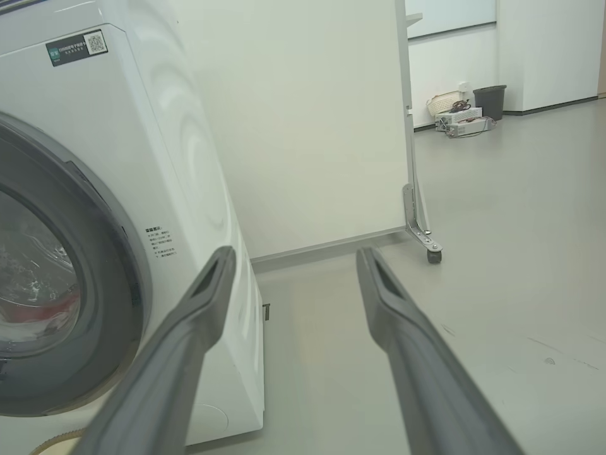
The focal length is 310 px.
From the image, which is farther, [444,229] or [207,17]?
[444,229]

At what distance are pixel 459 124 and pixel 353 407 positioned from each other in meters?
2.655

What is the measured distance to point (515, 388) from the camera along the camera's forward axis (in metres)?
0.535

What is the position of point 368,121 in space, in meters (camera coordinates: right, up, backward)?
(0.186, 0.304, -0.936)

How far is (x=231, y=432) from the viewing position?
531mm

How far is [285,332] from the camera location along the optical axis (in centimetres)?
80.5

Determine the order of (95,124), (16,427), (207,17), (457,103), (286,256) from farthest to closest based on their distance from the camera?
(457,103) > (286,256) > (207,17) > (16,427) > (95,124)

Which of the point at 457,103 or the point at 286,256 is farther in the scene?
the point at 457,103

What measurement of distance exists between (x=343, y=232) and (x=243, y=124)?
0.461m

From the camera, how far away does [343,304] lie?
2.843 ft

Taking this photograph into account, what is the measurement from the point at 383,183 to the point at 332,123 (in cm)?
24.6

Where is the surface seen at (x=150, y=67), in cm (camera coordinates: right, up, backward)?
(-20.3, 21.2, -41.5)

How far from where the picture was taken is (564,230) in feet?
3.200

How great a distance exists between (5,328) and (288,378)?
20.40 inches

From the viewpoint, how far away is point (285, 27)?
0.836 m

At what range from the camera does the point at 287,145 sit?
3.061ft

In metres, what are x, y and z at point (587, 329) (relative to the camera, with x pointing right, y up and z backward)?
(0.566, -0.202, -0.617)

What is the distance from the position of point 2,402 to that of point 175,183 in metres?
0.423

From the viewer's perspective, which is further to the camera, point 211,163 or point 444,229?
point 444,229

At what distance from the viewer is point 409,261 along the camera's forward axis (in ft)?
3.303

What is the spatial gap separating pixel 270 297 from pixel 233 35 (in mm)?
738

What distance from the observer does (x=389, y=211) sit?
1.044m

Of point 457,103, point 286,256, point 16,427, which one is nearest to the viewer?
point 16,427
